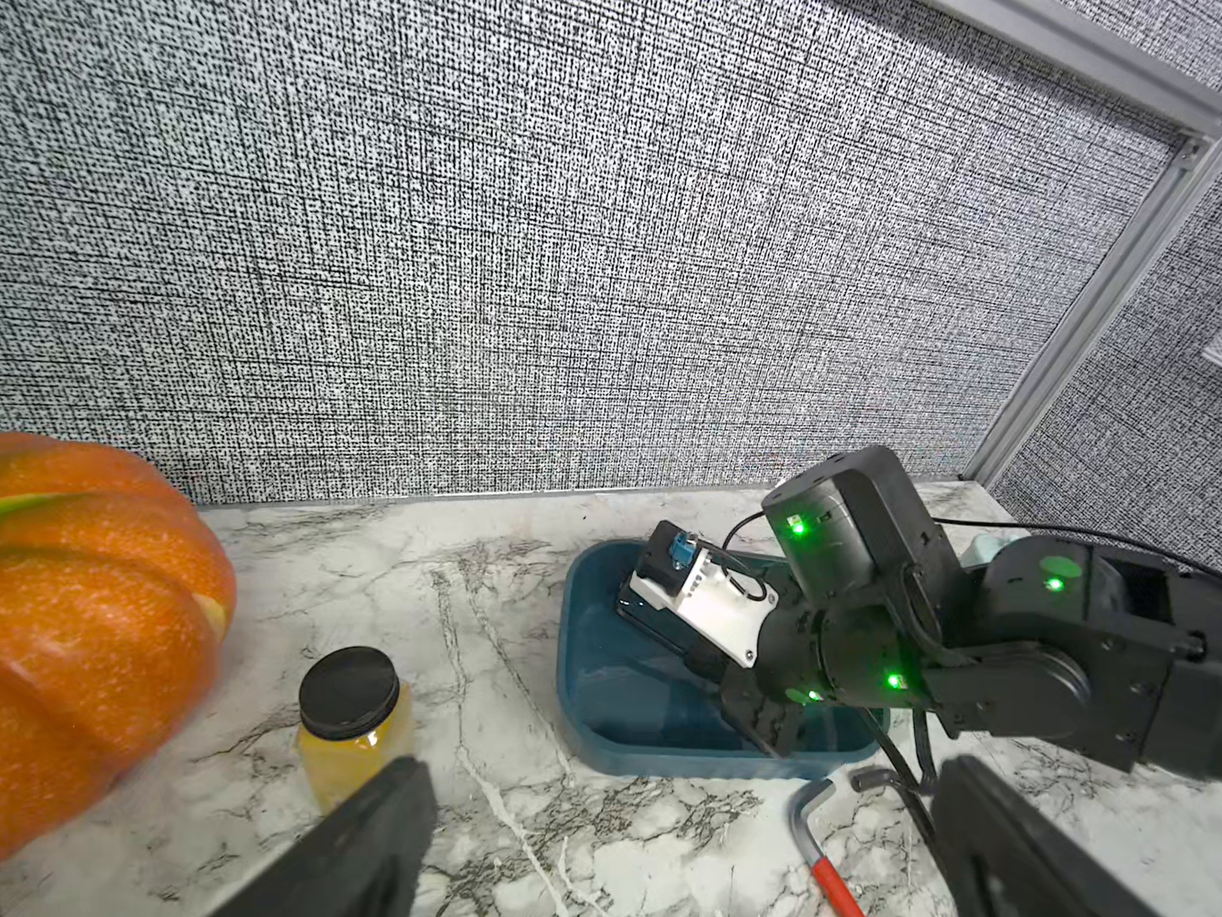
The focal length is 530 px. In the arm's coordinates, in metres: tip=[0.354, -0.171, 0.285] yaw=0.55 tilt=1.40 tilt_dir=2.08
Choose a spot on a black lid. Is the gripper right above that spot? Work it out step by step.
Black lid: pixel (352, 720)
Where the gripper would land: below the picture
Gap right in the picture ≈ -0.115 m
Gap up in the picture ≈ 0.093 m
Picture right, in the arm's axes = (cos(yaw), sin(yaw)) = (cos(0.55), sin(0.55)) = (0.853, 0.523)
Picture up, in the arm's axes = (-sin(yaw), cos(yaw)) = (-0.523, 0.853)
Move = gap right * picture right + gap up * picture up = -0.115 * (0.853, 0.523) + 0.093 * (-0.523, 0.853) = (-0.147, 0.019) m
New position = tip + move = (0.354, -0.171) + (-0.147, 0.019) = (0.207, -0.152) m
Length of the move = sqrt((-0.147)^2 + 0.019^2) = 0.148 m
Lined up (within 0.02 m)? 0.148 >= 0.02, so no
